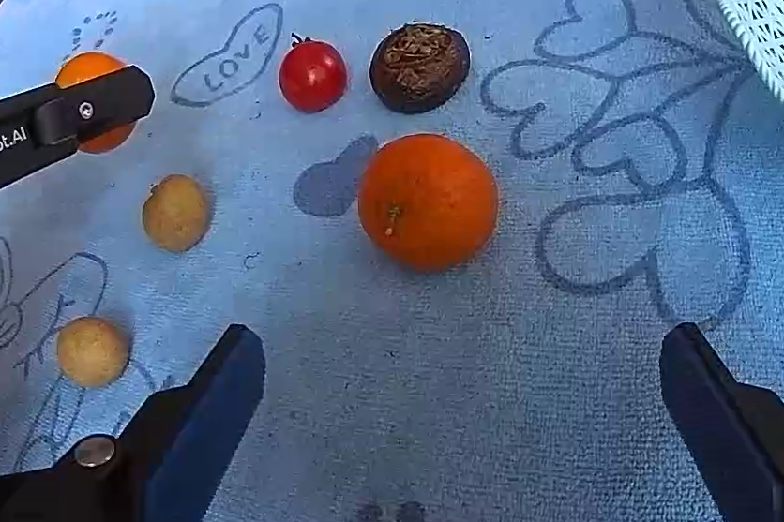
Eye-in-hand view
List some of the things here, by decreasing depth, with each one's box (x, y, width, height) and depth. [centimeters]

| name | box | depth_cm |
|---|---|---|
| red cherry tomato | [279, 36, 69, 77] | 22.5 |
| dark avocado | [369, 22, 101, 92] | 20.9 |
| small yellow longan | [142, 174, 68, 79] | 19.1 |
| small yellow longan | [56, 317, 73, 72] | 15.9 |
| orange tomato | [358, 134, 140, 138] | 14.9 |

